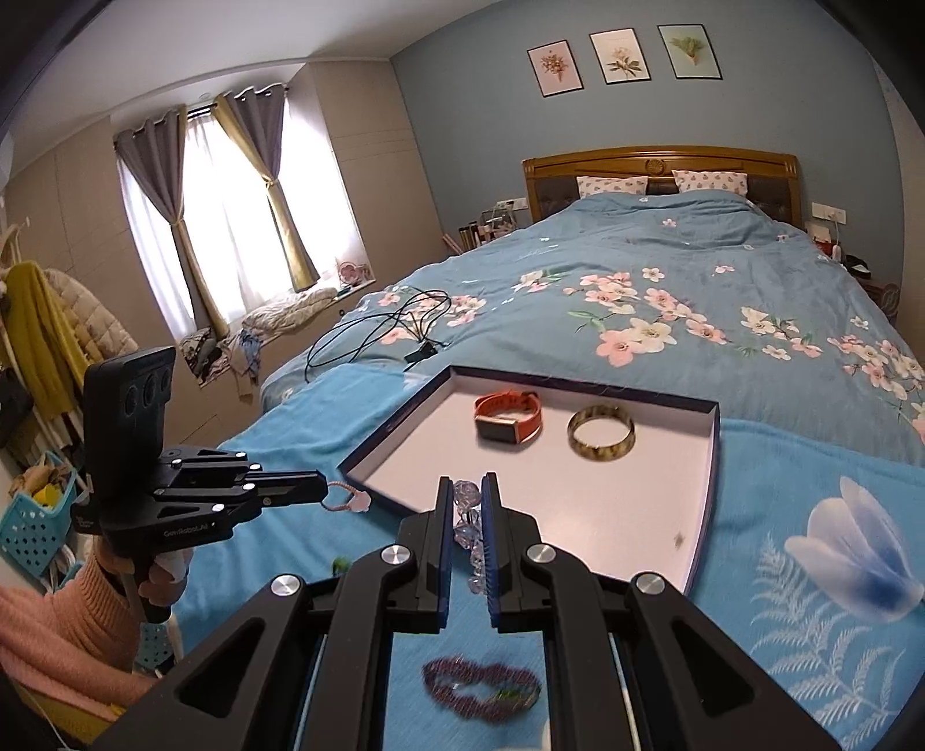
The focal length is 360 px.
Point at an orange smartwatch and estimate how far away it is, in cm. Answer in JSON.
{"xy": [492, 428], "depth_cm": 32.7}
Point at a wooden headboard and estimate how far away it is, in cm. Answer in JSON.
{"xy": [547, 173], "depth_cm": 194.4}
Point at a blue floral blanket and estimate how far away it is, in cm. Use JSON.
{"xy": [688, 293], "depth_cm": 68.5}
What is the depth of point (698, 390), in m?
0.405
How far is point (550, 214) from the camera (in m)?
2.073
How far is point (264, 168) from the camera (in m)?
1.818
